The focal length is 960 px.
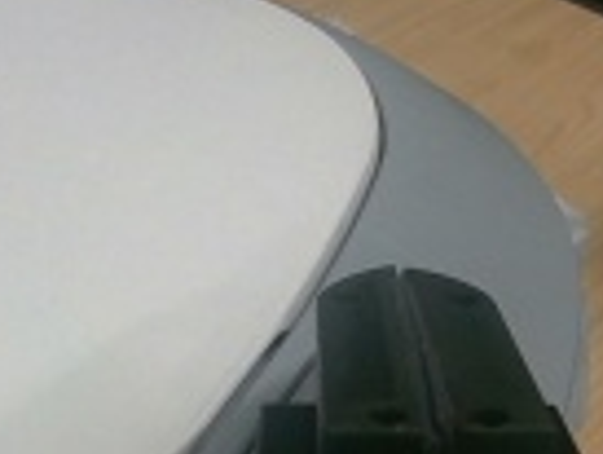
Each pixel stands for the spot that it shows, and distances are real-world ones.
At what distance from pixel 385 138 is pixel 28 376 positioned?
0.077m

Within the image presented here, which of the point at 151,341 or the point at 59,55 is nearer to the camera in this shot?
the point at 151,341

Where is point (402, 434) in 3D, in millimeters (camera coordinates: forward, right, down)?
(78, 8, 17)

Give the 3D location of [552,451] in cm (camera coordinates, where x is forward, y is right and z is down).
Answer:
(7.8, 2.1, 1.9)

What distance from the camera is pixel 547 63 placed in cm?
65.4

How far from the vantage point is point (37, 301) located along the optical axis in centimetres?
11.1

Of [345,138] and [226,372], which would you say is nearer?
[226,372]

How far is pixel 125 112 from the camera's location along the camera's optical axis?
0.158 m

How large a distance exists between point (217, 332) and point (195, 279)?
11mm

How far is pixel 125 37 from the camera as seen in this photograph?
17.8cm

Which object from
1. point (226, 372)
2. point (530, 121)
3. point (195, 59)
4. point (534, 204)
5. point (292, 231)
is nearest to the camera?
point (226, 372)

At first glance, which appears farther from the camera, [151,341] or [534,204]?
[534,204]

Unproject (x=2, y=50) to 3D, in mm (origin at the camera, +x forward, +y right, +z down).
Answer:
(174, -53, -31)

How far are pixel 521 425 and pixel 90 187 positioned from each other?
7.9cm

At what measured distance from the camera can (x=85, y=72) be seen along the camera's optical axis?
16.9 centimetres

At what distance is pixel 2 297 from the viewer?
4.38 inches

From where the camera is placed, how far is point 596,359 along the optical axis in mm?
455

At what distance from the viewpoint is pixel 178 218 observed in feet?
0.422

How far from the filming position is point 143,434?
0.093 metres

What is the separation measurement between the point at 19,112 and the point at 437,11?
58.0 cm

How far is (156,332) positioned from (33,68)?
0.269ft

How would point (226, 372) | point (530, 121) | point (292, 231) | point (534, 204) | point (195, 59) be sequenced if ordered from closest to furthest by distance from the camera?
point (226, 372) < point (292, 231) < point (534, 204) < point (195, 59) < point (530, 121)

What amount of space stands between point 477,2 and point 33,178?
24.12 inches
